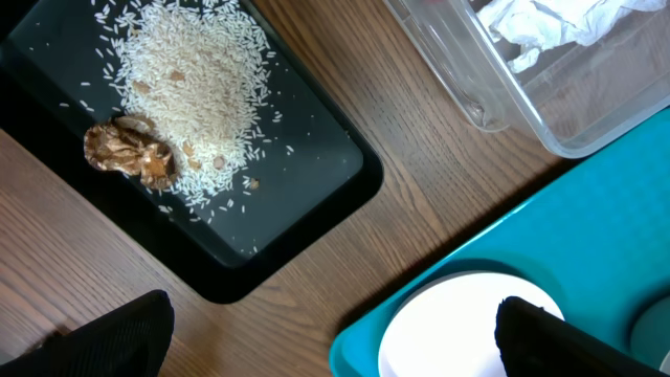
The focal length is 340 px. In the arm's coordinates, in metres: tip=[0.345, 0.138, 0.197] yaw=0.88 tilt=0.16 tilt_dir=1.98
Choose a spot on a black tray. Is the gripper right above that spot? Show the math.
Black tray: pixel (319, 182)
Spot straight below the gripper: (319, 155)
Error right in the image ≈ 0.001 m
Error up in the image ≈ -0.024 m
Image right, in the arm's axes = (cos(yaw), sin(yaw)) = (cos(0.88), sin(0.88)) = (0.637, 0.771)
Image up, in the arm's axes = (-sin(yaw), cos(yaw)) = (-0.771, 0.637)
Move = error right × image right + error up × image up = 0.001 × (0.637, 0.771) + (-0.024) × (-0.771, 0.637) = (0.019, -0.015) m
New position = tip + move = (0.345, 0.138) + (0.019, -0.015) = (0.364, 0.123) m
Distance to move = √(0.019² + (-0.015)²) = 0.024 m
Lined up (within 0.02 m)? 0.024 ≥ 0.02, so no
